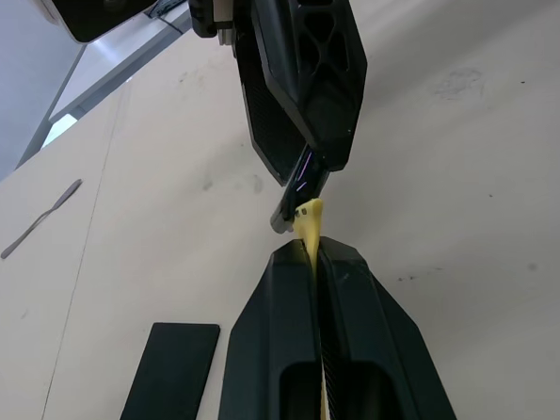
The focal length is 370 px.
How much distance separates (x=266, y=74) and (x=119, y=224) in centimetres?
27.5

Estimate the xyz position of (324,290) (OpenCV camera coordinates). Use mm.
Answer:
(9, 16, 75)

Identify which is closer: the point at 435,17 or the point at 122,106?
the point at 435,17

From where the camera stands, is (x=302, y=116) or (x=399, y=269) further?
(x=399, y=269)

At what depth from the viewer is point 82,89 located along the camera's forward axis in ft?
2.888

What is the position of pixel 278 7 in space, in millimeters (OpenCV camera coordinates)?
(-1, -54, 99)

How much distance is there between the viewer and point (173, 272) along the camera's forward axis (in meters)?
0.252

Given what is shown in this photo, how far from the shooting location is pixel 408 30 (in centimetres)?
26.0

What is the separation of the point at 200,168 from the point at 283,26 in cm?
22.2

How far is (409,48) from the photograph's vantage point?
0.247m

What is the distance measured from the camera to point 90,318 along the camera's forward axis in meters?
0.275

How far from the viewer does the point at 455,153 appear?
0.600ft

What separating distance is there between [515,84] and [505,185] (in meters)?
0.064

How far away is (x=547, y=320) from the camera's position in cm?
12.5

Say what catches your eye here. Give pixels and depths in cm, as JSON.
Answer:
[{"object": "yellow strap", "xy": [310, 220], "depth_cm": 8.9}]

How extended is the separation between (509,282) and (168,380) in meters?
0.171

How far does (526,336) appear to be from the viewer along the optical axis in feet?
0.410

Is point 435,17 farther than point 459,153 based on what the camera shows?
Yes
